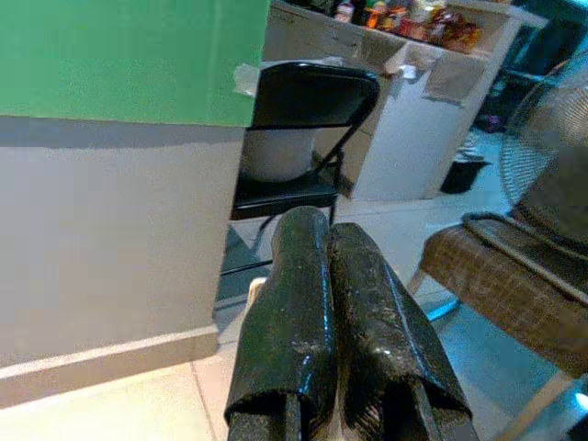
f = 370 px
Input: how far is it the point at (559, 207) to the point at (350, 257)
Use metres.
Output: About 0.954 metres.
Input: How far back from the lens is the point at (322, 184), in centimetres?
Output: About 99.6 centimetres.
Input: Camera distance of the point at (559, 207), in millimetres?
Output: About 829 millimetres.
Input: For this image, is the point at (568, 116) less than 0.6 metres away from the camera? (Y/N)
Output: N.
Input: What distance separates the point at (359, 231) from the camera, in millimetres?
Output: About 87 millimetres.
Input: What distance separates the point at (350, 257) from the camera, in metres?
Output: About 0.075 metres.
